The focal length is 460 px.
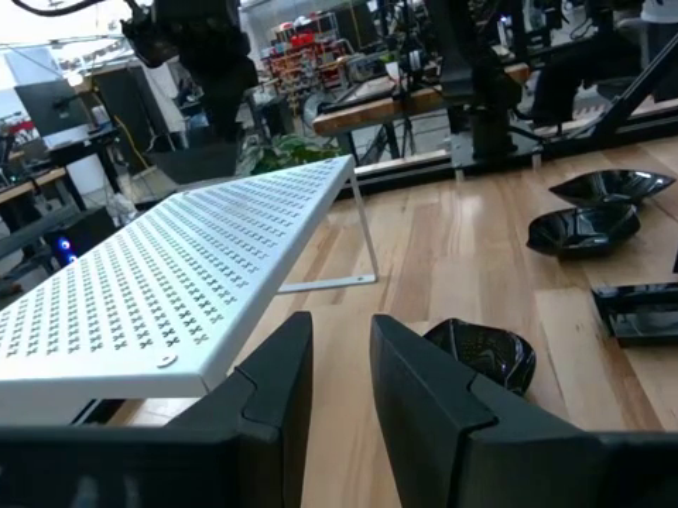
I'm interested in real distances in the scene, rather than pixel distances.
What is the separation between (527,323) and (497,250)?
126mm

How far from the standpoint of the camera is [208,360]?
0.211m

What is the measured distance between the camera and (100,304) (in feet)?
0.950

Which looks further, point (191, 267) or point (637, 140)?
point (637, 140)

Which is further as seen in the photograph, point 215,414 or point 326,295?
point 326,295

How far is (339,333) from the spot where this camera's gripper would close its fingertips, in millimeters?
310

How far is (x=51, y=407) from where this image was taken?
0.237 metres

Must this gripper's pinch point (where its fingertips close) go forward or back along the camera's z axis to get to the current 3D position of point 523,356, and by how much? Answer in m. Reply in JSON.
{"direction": "forward", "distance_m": 0.192}

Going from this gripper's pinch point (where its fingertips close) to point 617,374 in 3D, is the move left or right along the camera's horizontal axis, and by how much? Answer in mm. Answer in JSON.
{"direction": "right", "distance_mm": 174}

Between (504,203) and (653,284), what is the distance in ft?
0.761

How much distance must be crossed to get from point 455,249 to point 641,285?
0.593 feet

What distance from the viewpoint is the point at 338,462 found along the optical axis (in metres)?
0.292

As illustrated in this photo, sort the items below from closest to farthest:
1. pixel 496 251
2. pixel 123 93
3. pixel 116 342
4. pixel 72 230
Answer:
pixel 116 342 → pixel 496 251 → pixel 123 93 → pixel 72 230

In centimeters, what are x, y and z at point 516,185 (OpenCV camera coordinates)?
(22.9, -8.9, 61.0)

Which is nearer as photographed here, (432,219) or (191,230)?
(191,230)

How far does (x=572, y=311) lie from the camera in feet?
1.194

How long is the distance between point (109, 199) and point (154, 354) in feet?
11.929

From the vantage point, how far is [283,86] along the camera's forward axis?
3764 millimetres

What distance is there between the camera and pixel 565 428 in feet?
0.204

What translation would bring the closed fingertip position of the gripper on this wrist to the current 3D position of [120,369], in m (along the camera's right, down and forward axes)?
(-0.109, 0.036, 0.106)

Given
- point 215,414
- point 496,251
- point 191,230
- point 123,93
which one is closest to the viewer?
point 215,414

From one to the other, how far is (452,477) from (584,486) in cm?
2.7

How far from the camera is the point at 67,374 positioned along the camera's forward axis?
0.229 meters

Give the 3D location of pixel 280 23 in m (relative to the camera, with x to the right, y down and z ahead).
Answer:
(-0.483, -1.888, 3.713)

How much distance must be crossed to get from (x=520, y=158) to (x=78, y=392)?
63.6cm

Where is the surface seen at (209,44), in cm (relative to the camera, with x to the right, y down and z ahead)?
(-12.0, -19.4, 41.5)

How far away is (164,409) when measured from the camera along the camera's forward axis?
382 millimetres
